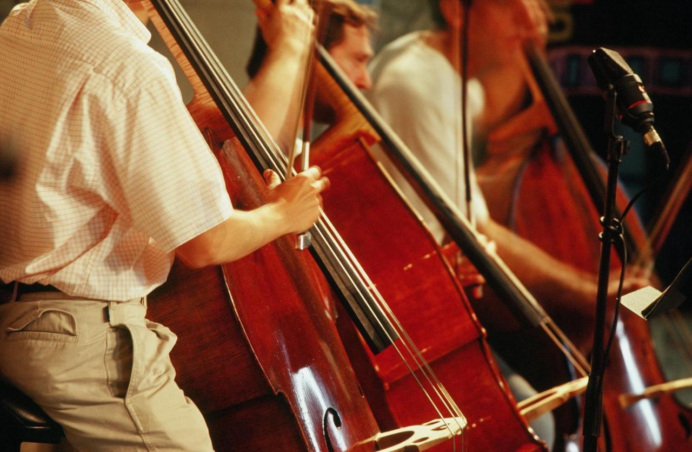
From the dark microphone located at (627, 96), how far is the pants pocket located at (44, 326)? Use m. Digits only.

1.09

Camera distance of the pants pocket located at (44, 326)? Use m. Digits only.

1.80

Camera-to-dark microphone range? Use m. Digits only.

1.93

